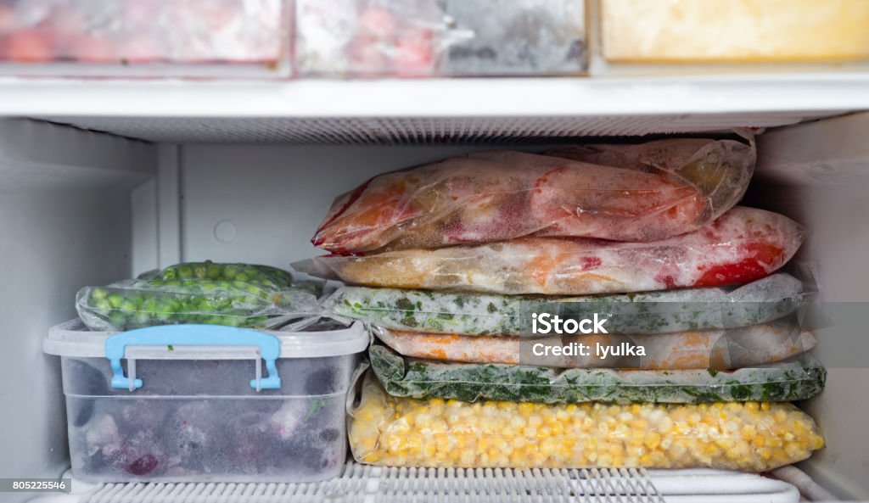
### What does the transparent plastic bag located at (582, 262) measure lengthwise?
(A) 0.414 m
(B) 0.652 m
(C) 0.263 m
C

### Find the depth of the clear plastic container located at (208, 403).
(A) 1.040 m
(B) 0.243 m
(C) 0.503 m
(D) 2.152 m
C

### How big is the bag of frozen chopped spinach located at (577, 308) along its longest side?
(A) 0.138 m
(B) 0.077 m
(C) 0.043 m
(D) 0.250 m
D

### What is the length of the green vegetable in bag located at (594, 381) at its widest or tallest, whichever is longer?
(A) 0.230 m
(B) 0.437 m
A

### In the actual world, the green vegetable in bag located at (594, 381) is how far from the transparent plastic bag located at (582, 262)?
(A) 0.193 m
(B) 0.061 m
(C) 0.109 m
B

